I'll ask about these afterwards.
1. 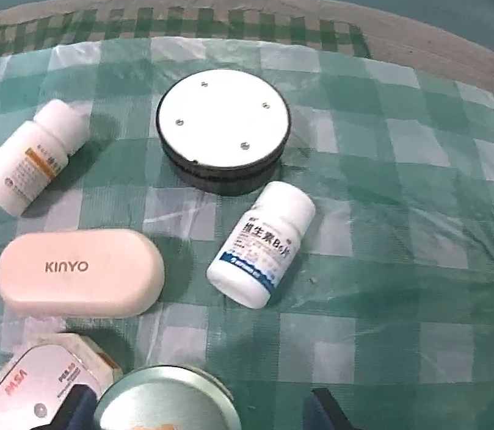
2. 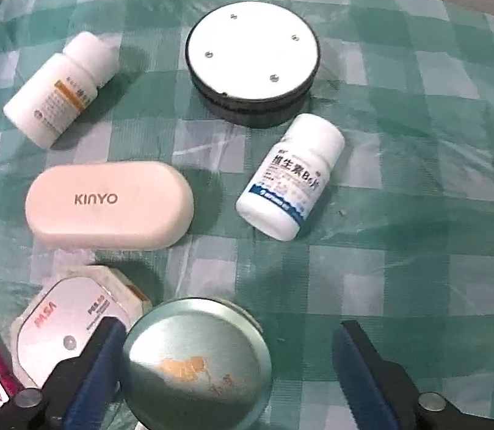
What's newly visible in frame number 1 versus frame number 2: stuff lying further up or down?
up
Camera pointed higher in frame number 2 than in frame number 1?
no
